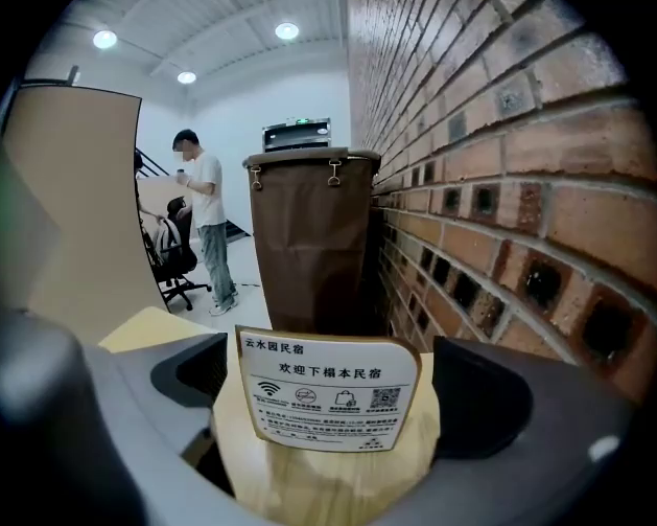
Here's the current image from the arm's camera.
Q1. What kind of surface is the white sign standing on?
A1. It's standing on a pale, light wood-look surface.

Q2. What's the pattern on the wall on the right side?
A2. It's a brick pattern in reddish-brown tones with some dark patches and pale mortar lines.

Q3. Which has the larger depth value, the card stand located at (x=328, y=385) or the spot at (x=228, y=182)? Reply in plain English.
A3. Looking at the card stand located at (x=328, y=385) and the spot at (x=228, y=182), the one further back is the spot at (x=228, y=182).

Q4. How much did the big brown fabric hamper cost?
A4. Can't tell from the photo.

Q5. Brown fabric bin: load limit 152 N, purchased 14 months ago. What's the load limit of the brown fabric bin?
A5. The brown fabric bin's load limit is 152 N.

